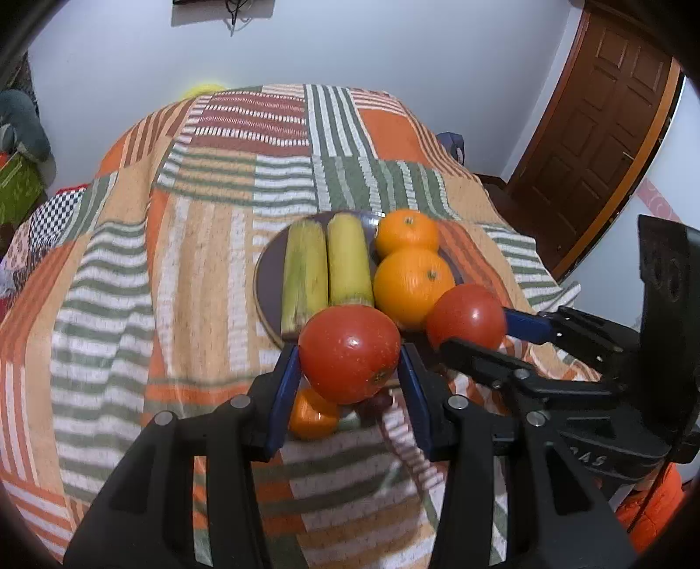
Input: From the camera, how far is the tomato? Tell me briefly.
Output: About 0.099 meters from the camera.
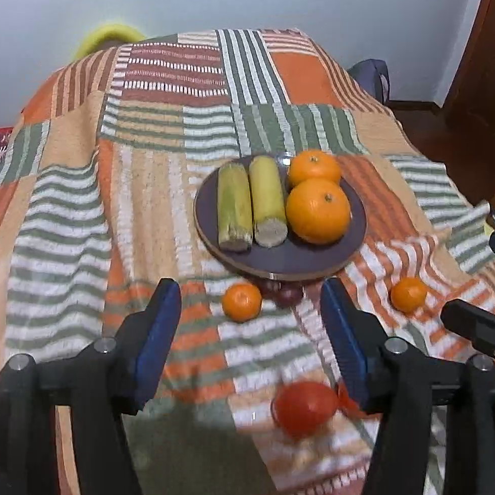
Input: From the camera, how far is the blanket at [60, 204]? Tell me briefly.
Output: About 0.317 meters from the camera.
